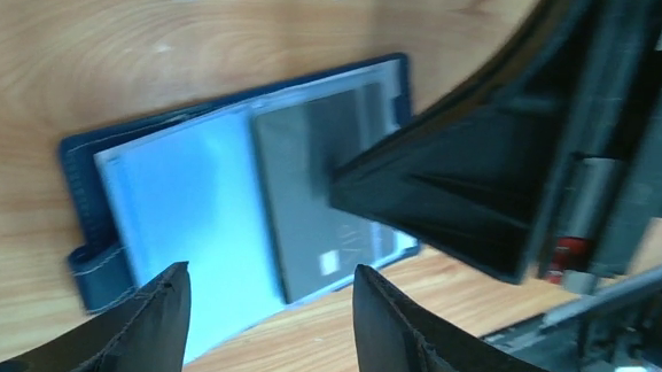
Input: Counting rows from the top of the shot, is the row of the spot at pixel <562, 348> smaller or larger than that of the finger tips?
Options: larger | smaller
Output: larger
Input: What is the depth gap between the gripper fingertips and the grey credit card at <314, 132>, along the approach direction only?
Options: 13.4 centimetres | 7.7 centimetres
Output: 7.7 centimetres
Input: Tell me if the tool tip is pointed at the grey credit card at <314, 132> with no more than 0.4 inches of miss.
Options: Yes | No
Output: No
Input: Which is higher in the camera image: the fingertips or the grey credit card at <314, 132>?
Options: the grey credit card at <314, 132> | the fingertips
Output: the grey credit card at <314, 132>
